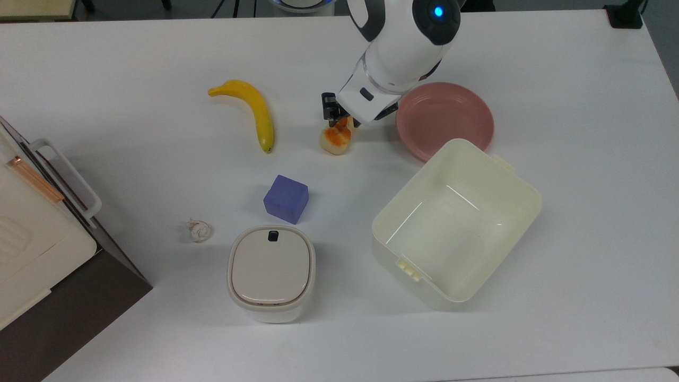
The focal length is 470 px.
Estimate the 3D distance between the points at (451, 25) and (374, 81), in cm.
14.0
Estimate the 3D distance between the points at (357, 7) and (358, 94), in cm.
11.8
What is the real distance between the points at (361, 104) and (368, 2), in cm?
13.9
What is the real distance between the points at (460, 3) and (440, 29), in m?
0.126
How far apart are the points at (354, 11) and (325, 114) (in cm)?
21.5
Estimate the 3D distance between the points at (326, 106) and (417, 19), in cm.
26.1
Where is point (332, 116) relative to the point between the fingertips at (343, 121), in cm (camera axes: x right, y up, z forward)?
-2.0, 0.2, -5.2
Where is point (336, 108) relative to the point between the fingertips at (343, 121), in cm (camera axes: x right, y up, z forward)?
-1.4, 1.6, -5.5
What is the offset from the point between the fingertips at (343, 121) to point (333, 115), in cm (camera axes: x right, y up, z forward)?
-1.8, 0.3, -5.6
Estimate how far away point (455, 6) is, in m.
0.580
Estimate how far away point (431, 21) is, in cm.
56.3
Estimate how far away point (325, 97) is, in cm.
78.7
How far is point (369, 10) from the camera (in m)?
0.607
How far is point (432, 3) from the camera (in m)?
0.566
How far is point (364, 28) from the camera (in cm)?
63.0
